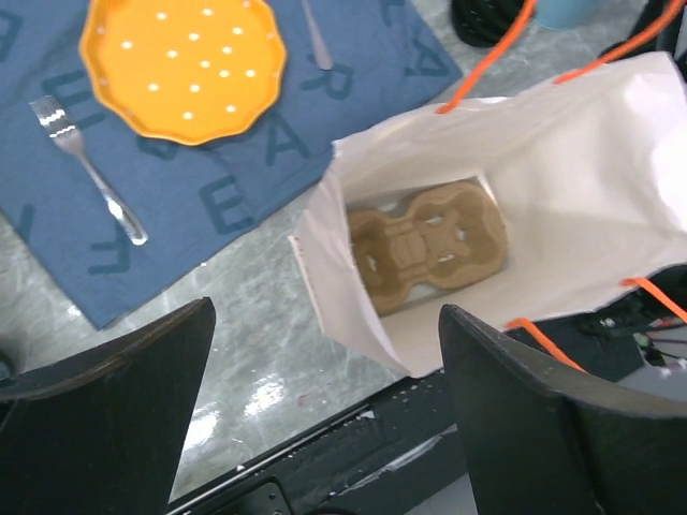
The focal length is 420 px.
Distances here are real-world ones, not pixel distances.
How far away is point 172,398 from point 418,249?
1.140ft

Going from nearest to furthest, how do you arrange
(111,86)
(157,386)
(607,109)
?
(157,386)
(607,109)
(111,86)

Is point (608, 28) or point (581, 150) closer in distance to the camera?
point (581, 150)

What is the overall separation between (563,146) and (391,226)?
0.17 metres

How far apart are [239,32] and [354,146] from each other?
13.20 inches

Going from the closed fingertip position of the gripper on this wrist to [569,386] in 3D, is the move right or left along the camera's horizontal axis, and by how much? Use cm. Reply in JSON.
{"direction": "right", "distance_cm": 4.7}

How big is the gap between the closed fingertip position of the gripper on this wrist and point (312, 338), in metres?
0.31

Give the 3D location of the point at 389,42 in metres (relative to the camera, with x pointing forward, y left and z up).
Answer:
(0.493, -0.055, 0.257)

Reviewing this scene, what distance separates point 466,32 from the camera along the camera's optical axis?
497 millimetres

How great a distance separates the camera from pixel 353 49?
0.48 m

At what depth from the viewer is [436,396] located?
47.2cm

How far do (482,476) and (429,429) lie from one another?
39.3 cm

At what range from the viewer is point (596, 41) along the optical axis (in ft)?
1.83

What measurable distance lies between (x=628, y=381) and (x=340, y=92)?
0.50 meters

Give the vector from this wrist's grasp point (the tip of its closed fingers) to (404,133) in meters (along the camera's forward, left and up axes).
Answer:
(0.076, -0.039, 0.086)

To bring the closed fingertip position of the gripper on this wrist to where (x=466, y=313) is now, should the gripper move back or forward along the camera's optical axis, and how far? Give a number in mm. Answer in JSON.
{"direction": "back", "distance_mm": 23}

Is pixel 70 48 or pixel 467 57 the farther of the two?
pixel 467 57

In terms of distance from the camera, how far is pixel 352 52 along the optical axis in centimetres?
48.3

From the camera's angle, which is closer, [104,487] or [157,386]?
[104,487]

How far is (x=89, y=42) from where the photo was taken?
40.9cm

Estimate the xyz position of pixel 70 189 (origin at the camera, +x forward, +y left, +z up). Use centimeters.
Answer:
(40.8, 26.7, 7.0)

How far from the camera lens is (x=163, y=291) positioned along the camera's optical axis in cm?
42.5

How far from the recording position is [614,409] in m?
0.06

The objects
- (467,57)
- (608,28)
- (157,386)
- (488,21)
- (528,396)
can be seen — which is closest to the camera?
(528,396)

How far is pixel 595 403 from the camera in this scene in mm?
63

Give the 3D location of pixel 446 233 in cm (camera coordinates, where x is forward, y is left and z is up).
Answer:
(47.9, -11.8, 3.1)
